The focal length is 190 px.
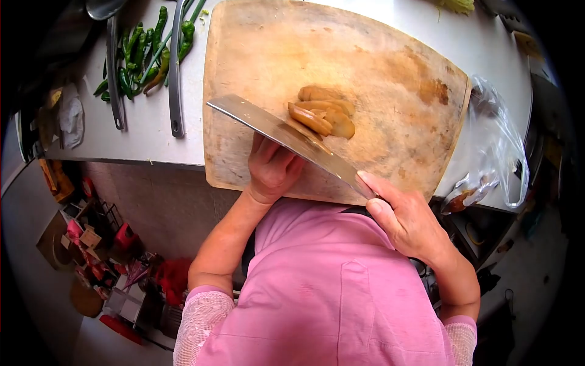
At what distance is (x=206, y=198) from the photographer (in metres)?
1.401

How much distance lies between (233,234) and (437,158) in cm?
39.0

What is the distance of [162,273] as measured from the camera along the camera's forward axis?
166.1cm

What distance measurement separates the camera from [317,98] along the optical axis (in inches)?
8.61

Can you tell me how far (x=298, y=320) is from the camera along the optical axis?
6.01 inches

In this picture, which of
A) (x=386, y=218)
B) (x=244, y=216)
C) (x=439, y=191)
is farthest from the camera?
(x=439, y=191)

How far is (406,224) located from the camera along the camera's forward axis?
6.37 inches

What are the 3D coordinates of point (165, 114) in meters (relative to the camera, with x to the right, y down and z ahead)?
(-0.215, -0.134, 0.260)

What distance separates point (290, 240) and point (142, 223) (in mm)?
2143

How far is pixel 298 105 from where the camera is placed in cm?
22.2

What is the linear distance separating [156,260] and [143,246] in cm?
26.2

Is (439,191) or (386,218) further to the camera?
(439,191)

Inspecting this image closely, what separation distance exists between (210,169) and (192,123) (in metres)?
0.087

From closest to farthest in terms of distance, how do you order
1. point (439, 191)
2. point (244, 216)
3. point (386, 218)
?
point (386, 218) < point (244, 216) < point (439, 191)

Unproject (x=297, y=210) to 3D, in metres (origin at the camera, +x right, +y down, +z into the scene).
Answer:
(0.018, 0.040, 0.378)

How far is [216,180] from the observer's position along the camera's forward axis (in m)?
0.310

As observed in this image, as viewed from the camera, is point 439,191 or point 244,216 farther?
point 439,191

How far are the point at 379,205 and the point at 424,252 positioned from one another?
82 mm

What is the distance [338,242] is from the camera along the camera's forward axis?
247 millimetres

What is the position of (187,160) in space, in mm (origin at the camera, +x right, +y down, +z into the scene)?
(-188, -56, 313)

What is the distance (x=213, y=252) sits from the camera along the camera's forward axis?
279 millimetres

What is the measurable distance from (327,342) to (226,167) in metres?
0.281
